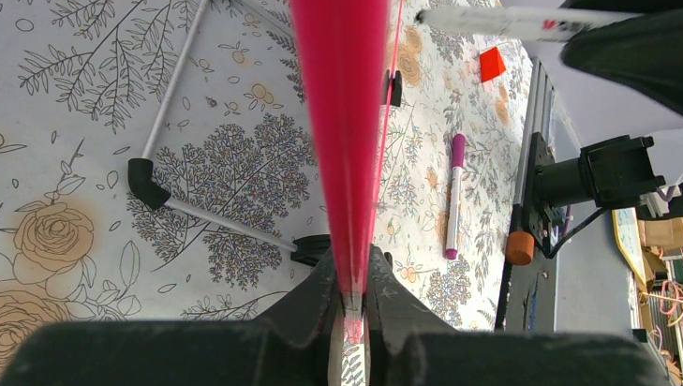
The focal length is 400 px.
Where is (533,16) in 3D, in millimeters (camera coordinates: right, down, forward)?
(61, -56, 125)

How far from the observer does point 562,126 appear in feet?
2.53

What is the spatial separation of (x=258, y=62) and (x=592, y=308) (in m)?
0.66

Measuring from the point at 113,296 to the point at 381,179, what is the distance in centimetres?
21.2

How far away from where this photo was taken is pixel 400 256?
0.33 m

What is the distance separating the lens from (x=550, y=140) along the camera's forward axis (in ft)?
2.25

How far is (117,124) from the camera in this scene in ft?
0.65

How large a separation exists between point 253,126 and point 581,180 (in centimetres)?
45.2

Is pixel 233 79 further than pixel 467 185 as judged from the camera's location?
No

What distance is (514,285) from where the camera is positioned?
454 millimetres

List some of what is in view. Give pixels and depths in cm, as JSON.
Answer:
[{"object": "marker", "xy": [512, 20], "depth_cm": 12.7}]

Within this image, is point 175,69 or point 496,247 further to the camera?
point 496,247

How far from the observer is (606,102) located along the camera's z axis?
0.77 m

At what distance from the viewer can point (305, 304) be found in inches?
3.55

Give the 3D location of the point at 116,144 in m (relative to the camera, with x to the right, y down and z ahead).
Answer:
(-0.106, -0.023, 0.195)

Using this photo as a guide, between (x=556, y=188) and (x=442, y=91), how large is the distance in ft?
0.76

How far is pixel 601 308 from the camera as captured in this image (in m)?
0.68

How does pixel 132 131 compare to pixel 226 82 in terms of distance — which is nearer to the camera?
pixel 132 131
